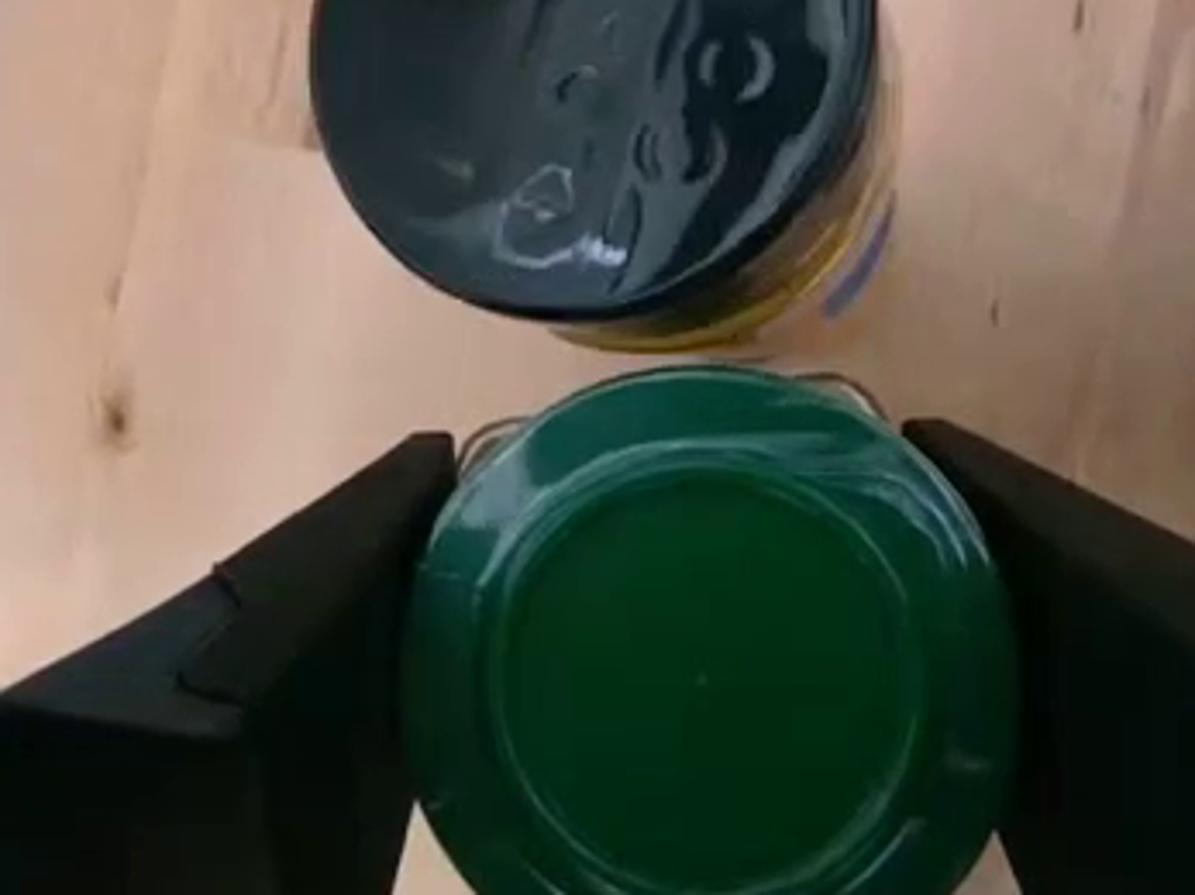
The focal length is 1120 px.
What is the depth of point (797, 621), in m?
0.078
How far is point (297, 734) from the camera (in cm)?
6.5
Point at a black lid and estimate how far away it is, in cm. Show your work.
Location: (604, 25)
Edge pixels: (311, 46), (883, 46)
Apparent size = 883 - 311 = 572 px
Actual size ~ 4.4 cm
Distance from the camera = focal length * actual size / apparent size = 1120 * 4.4 / 572 = 8.6 cm
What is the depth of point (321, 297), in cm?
21.2
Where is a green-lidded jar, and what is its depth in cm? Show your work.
Location: (711, 641)
Edge pixels: (408, 635), (1010, 635)
Apparent size = 1010 - 408 = 602 px
Actual size ~ 4.4 cm
Distance from the camera = focal length * actual size / apparent size = 1120 * 4.4 / 602 = 8.2 cm
